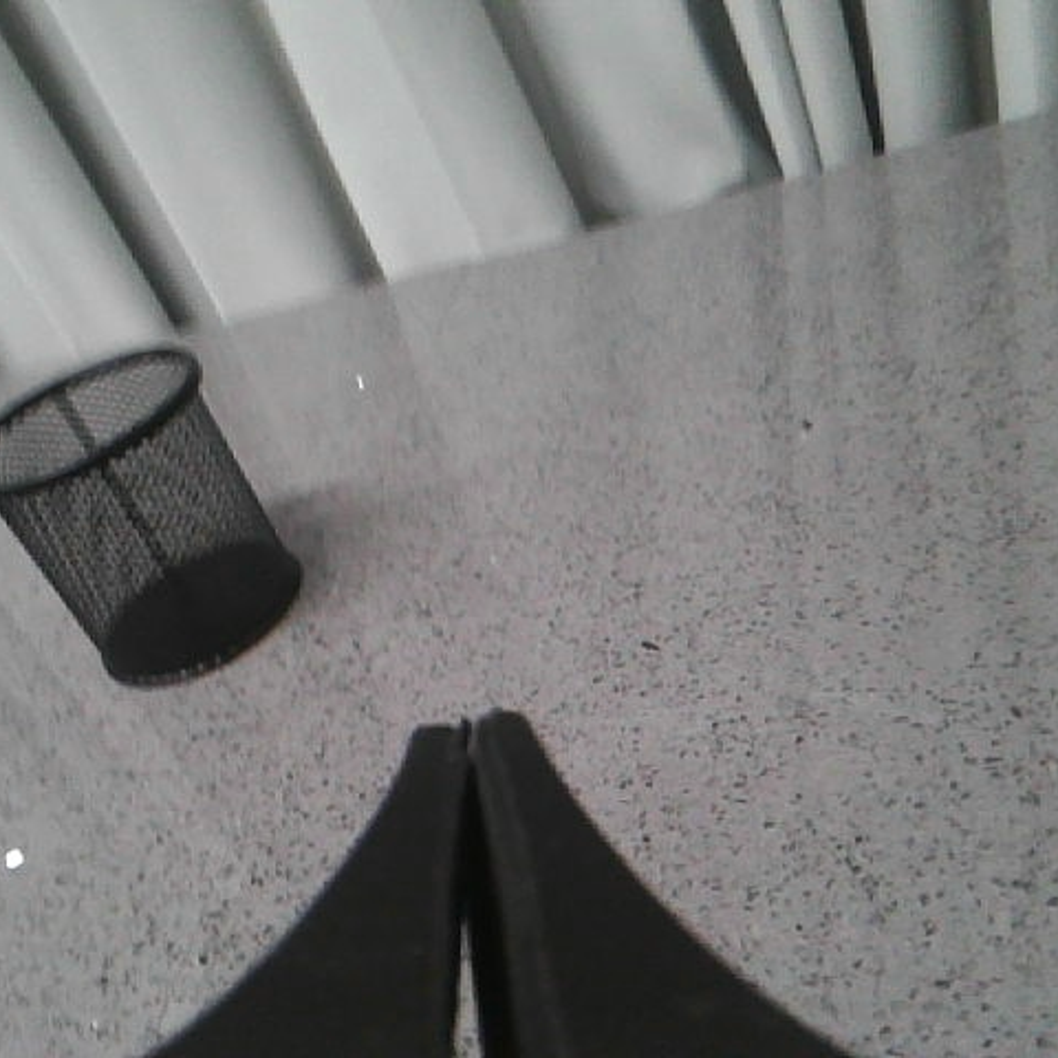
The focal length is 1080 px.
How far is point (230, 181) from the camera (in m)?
0.666
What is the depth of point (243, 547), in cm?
39.3
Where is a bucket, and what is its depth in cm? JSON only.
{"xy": [131, 514], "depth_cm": 35.6}
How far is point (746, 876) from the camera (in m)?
0.255
